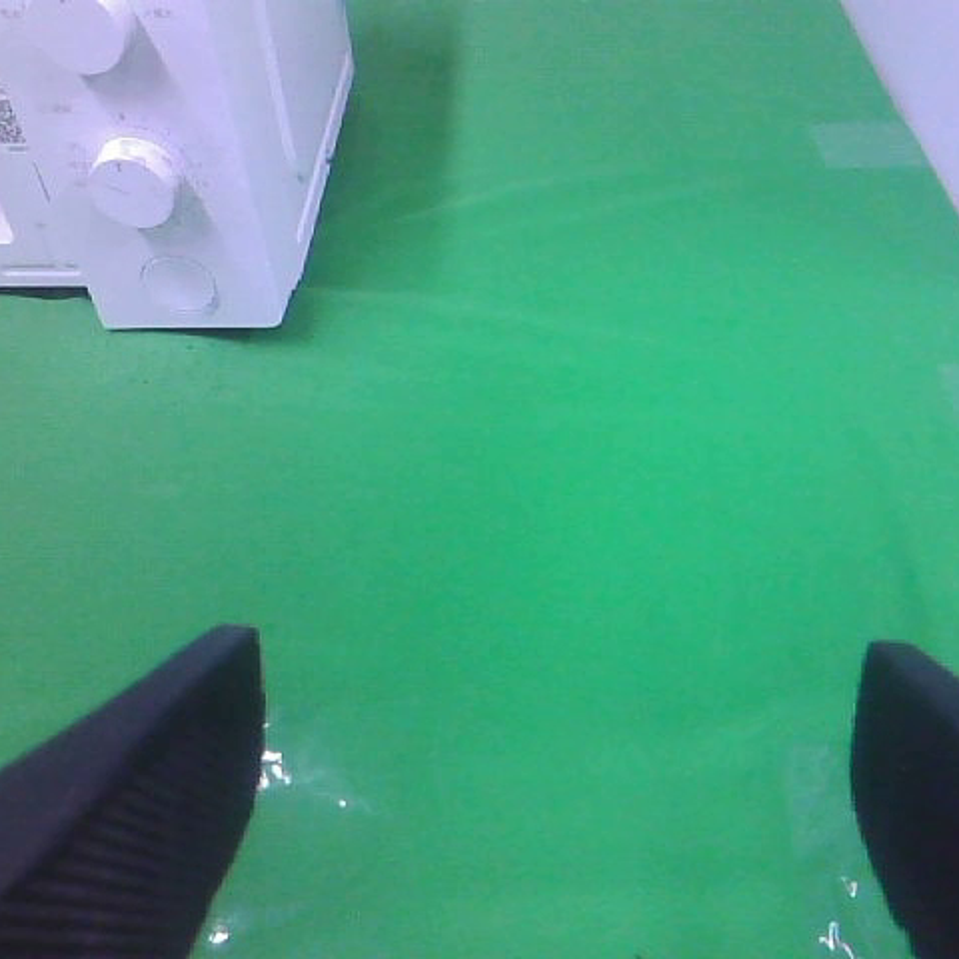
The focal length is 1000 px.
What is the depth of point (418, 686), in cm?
39.2
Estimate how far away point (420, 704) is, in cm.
38.6
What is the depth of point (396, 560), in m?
0.432
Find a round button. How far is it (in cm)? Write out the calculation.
Position in the image: (136, 180)
Opposite edges: (123, 222), (146, 141)
Size in pixels = √((146 - 123)² + (222 - 141)²) = 84 px
Actual size ≈ 3.8 cm
Distance from the camera = focal length · actual size / size in pixels = 1000 · 3.8 / 84 = 45.2 cm
